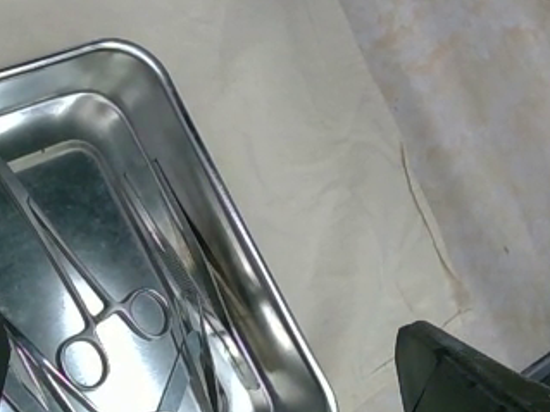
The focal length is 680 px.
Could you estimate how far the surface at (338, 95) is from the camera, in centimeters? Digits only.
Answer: 47.9
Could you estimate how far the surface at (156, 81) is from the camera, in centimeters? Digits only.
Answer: 35.0
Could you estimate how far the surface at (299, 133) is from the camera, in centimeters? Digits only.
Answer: 44.8
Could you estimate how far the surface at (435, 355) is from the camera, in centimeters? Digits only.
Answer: 12.8
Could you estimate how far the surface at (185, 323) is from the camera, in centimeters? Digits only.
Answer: 36.1
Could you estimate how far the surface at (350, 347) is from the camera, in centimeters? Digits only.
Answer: 42.0
